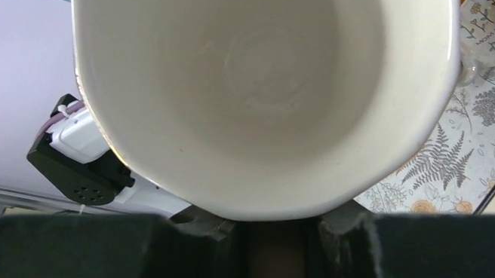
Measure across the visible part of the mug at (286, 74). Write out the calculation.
True size ≈ 10.0 cm
Edge pixels: (77, 74), (457, 74)
Size in pixels = 457 - 77 = 380 px
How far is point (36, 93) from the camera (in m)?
0.680
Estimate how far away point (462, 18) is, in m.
0.334
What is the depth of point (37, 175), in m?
0.734
